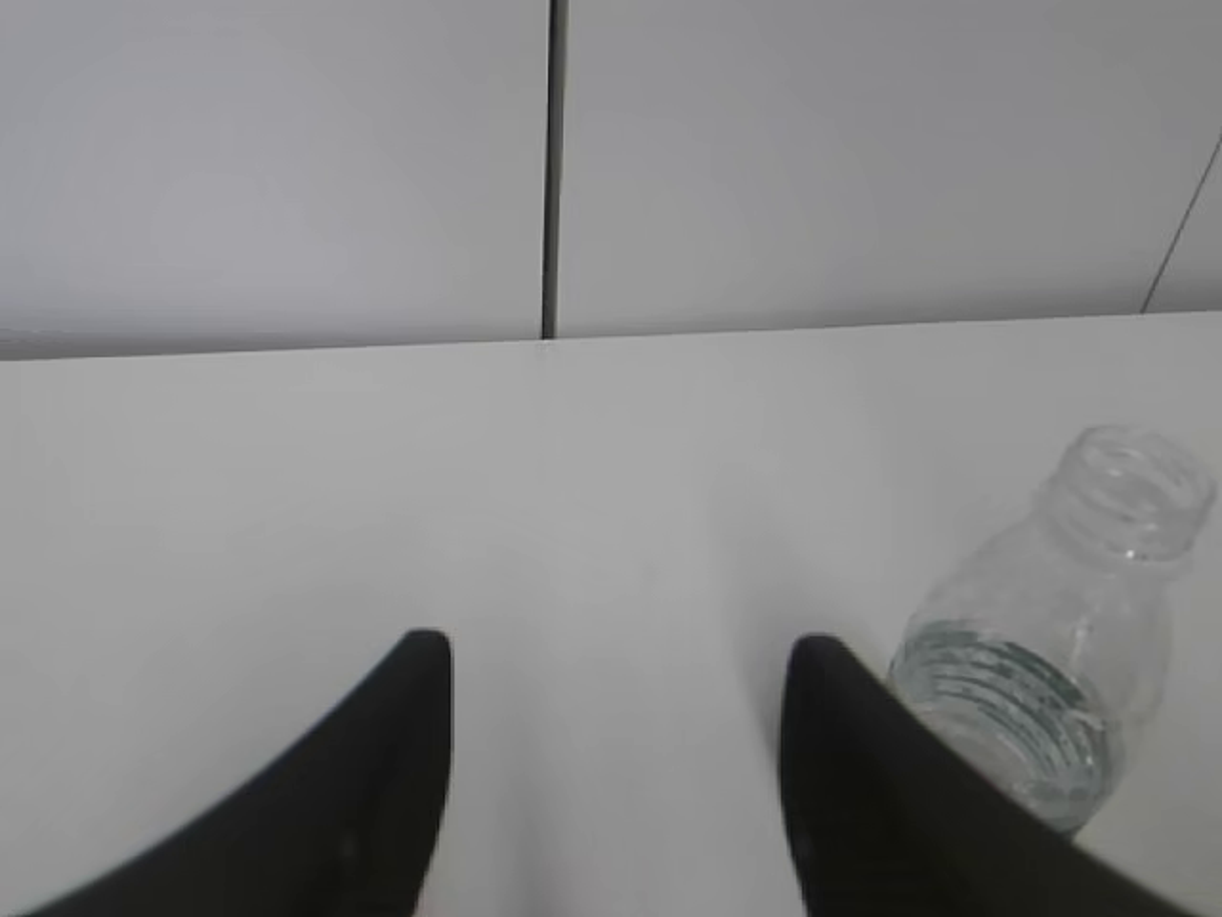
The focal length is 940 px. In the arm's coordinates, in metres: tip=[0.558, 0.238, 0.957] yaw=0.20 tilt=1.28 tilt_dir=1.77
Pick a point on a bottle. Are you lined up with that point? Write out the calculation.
Bottle: at (1041, 640)
Spot straight below the gripper: below the picture
Offset right in the picture ≈ 0.097 m
Offset up in the picture ≈ 0.065 m
Picture right, in the arm's axes = (cos(yaw), sin(yaw)) = (cos(0.20), sin(0.20)) = (0.980, 0.199)
Picture up, in the arm's axes = (-sin(yaw), cos(yaw)) = (-0.199, 0.980)
Move = offset right × picture right + offset up × picture up = 0.097 × (0.980, 0.199) + 0.065 × (-0.199, 0.980) = (0.082, 0.083) m
Goal = tip + move = (0.558, 0.238) + (0.082, 0.083) = (0.640, 0.321) m
Distance to move = √(0.082² + 0.083²) = 0.117 m
Lined up (within 0.02 m)? 0.117 ≥ 0.02, so no
